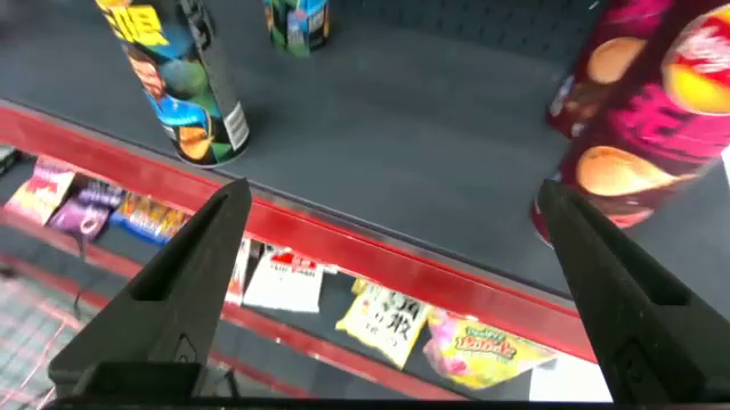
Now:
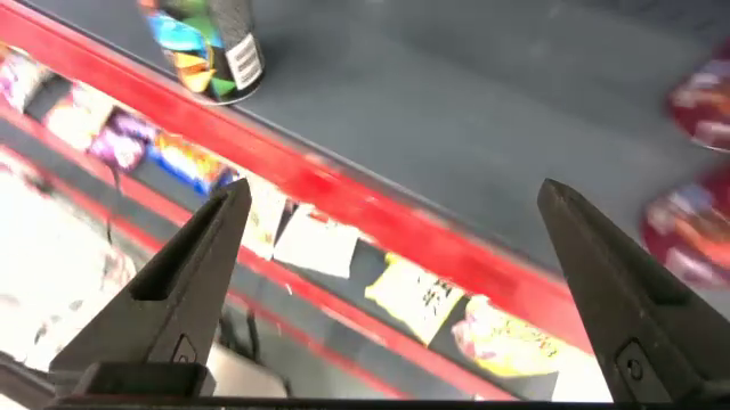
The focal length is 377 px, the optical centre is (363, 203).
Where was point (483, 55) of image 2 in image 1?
[394, 93]
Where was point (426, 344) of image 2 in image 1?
[400, 367]
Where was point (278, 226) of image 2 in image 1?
[246, 272]
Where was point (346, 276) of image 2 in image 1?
[316, 311]
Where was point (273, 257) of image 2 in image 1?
[243, 303]
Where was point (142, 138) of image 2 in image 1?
[105, 205]
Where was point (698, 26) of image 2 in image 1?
[565, 54]
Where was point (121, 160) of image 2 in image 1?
[84, 228]
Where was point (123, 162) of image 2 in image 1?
[86, 229]
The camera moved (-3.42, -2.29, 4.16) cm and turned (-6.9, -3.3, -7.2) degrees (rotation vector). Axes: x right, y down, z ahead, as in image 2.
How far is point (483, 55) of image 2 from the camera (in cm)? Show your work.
In image 1: (394, 93)
Lens distortion: small
With the camera's turn undone = (394, 93) rotated by (6.9, 3.3, 7.2) degrees = (435, 47)
Disparity in x = 435 - 483 = -48 px
Pixels from centre = 435 - 363 = 72 px
Depth = (focal length * move right - pixels from centre * move ahead) / disparity = (377 * (-3.42) - 72 * 4.16) / (-48) = (-1289.34 - 299.52) / (-48) = -1588.86 / (-48) = 33.1 cm
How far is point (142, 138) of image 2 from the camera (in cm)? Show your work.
In image 1: (105, 205)
Lens distortion: small
With the camera's turn undone = (105, 205) rotated by (6.9, 3.3, 7.2) degrees = (137, 130)
Disparity in y = 130 - 138 = -8 px, too small to triangulate
Depth by eye: about 75.1 cm
